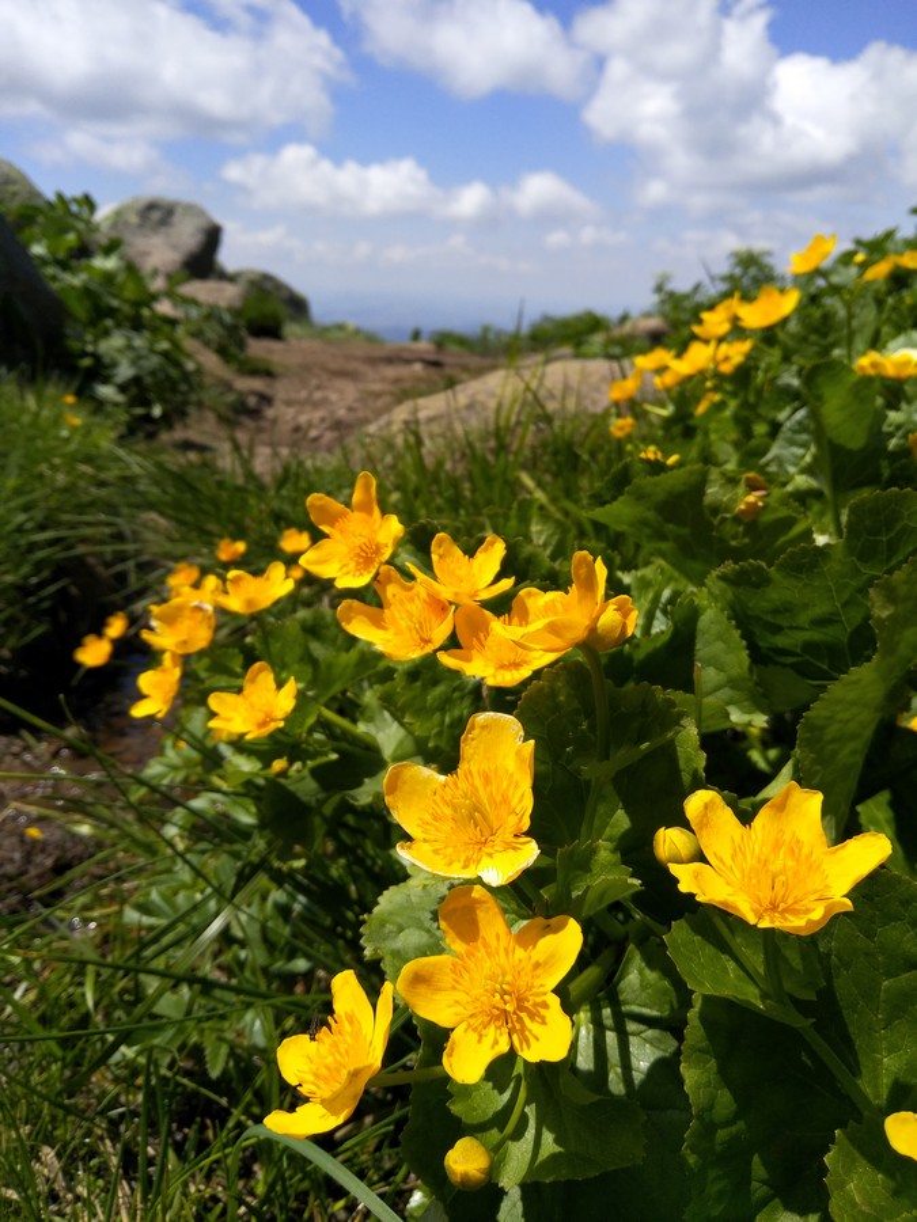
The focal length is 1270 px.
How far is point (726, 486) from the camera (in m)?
0.38
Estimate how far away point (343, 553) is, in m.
0.34
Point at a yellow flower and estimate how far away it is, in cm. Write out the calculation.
Location: (775, 860)
Endpoints: (669, 865), (875, 868)
Apparent size = √((875 − 669)² + (868 − 865)²) = 206 px
Real size ≈ 3.7 cm
Distance from the camera = focal length × real size / apparent size = 1270 × 3.7 / 206 = 22.8 cm
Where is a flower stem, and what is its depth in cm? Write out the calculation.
Location: (598, 735)
Endpoints: (591, 839), (597, 651)
Apparent size = √((597 − 591)² + (839 − 651)²) = 188 px
Real size ≈ 4.1 cm
Distance from the camera = focal length × real size / apparent size = 1270 × 4.1 / 188 = 27.7 cm
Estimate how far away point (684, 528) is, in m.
0.39
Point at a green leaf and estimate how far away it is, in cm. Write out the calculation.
Location: (549, 1124)
Endpoints: (453, 1101), (641, 1146)
Apparent size = √((641 − 453)² + (1146 − 1101)²) = 193 px
Real size ≈ 3.9 cm
Distance from the camera = focal length × real size / apparent size = 1270 × 3.9 / 193 = 25.7 cm
